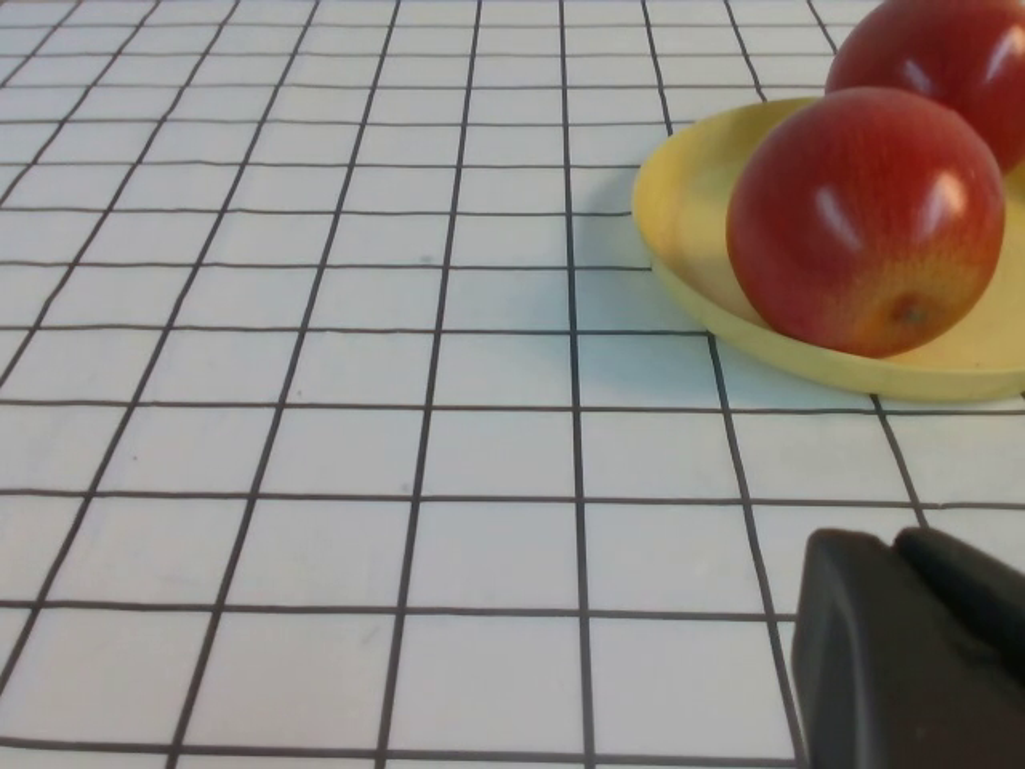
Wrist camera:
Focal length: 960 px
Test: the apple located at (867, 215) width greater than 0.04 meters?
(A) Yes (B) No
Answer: (A)
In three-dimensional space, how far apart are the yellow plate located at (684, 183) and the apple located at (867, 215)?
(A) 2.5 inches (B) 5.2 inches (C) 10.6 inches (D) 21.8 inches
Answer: (B)
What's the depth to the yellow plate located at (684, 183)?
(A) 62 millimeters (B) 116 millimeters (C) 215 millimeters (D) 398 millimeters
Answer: (D)
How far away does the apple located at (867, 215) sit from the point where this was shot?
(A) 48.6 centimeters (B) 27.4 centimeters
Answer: (B)
